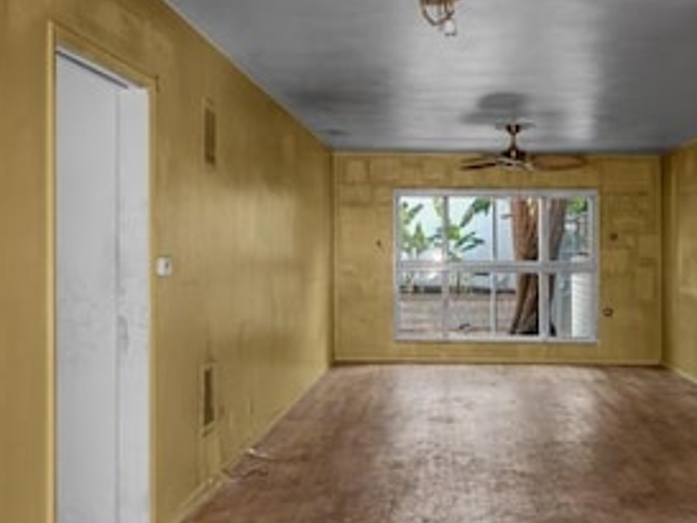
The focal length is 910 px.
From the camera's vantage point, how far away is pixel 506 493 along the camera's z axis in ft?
16.2

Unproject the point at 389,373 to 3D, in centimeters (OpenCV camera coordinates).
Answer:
(45, 121, 984)

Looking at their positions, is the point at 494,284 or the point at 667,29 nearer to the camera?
the point at 667,29

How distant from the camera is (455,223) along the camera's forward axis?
10890 millimetres

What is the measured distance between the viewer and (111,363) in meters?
4.04

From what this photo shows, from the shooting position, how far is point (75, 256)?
406 centimetres

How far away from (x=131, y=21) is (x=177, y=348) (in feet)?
5.19

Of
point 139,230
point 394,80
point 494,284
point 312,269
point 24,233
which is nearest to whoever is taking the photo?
point 24,233

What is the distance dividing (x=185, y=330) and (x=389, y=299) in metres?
6.29

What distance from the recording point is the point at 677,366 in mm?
9945

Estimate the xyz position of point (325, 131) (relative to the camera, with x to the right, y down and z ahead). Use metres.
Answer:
(-0.22, -1.28, 8.96)

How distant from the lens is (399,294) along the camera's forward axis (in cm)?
1082

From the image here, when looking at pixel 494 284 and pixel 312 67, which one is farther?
pixel 494 284

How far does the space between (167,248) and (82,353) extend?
0.61 metres

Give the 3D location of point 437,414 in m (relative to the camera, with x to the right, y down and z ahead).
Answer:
(0.73, 1.24, 7.39)

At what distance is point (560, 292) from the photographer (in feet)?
35.4

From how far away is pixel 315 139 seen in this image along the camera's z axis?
937cm

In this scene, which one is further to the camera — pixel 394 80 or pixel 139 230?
pixel 394 80

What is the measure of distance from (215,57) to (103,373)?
6.70 ft

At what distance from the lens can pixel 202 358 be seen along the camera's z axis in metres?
4.96

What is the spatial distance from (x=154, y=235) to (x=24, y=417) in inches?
54.2

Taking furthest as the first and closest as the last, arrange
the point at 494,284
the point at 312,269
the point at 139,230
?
1. the point at 494,284
2. the point at 312,269
3. the point at 139,230

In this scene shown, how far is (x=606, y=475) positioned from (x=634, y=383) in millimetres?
3941
